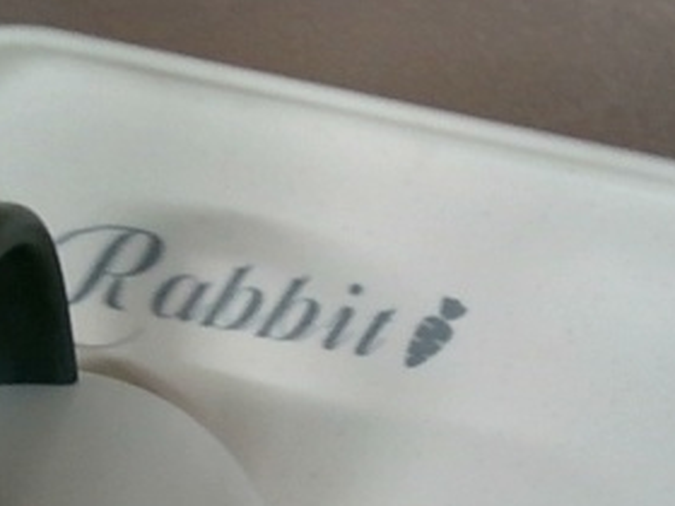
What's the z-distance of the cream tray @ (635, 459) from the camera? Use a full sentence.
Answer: The distance from the camera to the cream tray @ (635, 459) is 19.2 cm.
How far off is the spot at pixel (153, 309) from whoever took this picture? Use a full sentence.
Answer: The camera sees the spot at pixel (153, 309) at a depth of 18.4 cm.
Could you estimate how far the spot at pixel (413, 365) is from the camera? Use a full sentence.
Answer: From where the picture was taken, the spot at pixel (413, 365) is about 18.7 cm away.
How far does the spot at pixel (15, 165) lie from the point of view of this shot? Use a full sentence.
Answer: The spot at pixel (15, 165) sits 17.6 cm from the camera.
